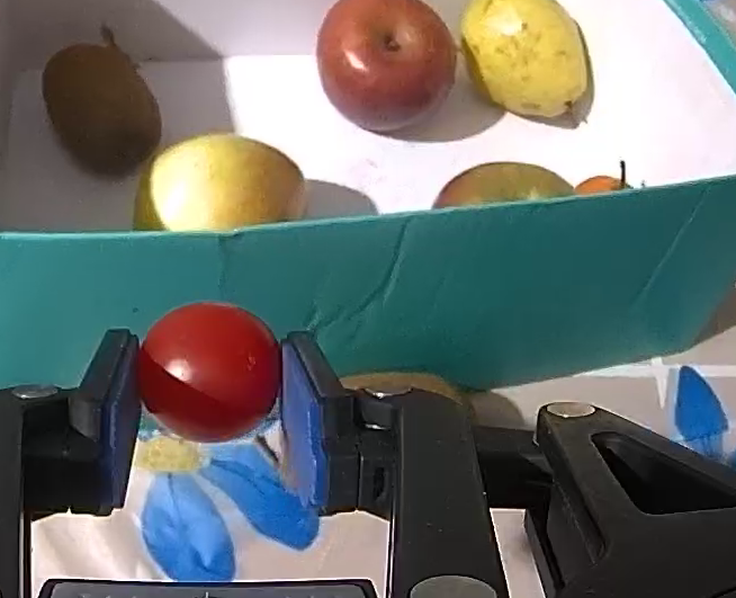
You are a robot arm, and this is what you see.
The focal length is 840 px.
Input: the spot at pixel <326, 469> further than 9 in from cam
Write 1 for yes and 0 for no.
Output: 0
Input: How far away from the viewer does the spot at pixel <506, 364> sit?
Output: roughly 30.6 cm
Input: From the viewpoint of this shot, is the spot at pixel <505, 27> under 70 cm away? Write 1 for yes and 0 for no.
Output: 1
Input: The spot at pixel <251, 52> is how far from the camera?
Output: roughly 41.3 cm
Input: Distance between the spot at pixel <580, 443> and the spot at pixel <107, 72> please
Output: roughly 30.7 cm
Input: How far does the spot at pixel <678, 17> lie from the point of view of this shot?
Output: roughly 33.1 cm
